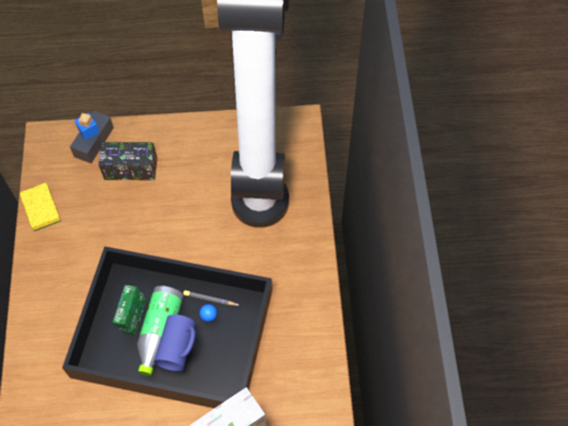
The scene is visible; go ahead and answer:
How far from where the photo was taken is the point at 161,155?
7.097ft

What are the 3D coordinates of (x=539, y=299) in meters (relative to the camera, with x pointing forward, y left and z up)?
(2.721, -0.827, -0.280)

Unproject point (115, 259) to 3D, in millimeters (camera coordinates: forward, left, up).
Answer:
(1992, 399, -110)

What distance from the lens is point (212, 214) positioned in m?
2.081

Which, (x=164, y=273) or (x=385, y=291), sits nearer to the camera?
(x=385, y=291)

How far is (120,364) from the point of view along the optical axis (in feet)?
6.228

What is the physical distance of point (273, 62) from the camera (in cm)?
168.7

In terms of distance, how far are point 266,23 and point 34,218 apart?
0.843m

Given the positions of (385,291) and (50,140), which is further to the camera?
(50,140)

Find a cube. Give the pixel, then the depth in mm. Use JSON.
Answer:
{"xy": [87, 130], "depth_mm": 2104}

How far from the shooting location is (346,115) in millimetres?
3068

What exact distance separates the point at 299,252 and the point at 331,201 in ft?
2.924

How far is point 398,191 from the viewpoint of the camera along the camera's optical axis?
1611 mm

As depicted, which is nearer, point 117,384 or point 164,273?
point 117,384

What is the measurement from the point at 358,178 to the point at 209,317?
60.3cm

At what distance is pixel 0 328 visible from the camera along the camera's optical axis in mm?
2360

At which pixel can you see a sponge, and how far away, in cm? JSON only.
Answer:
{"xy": [40, 207], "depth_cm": 206.6}

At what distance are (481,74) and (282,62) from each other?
0.748 metres

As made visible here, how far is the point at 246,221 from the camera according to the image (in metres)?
2.045
